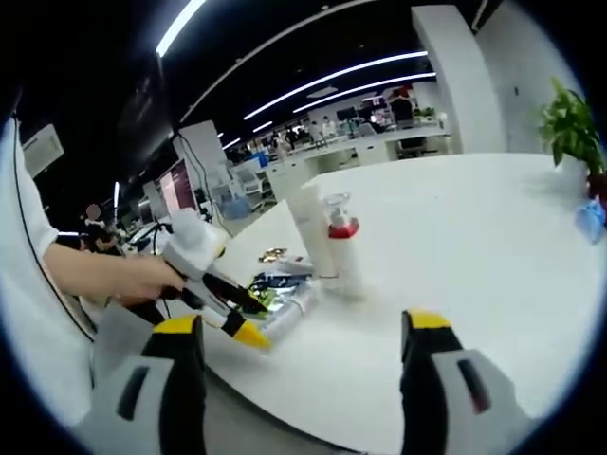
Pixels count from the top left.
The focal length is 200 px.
Give the depth of pixel (450,110) relative to the camera. 1.67 meters
Give the depth of pixel (352,82) relative to the camera. 4.56 meters
Give the depth of pixel (181,280) relative to the camera. 0.20 meters
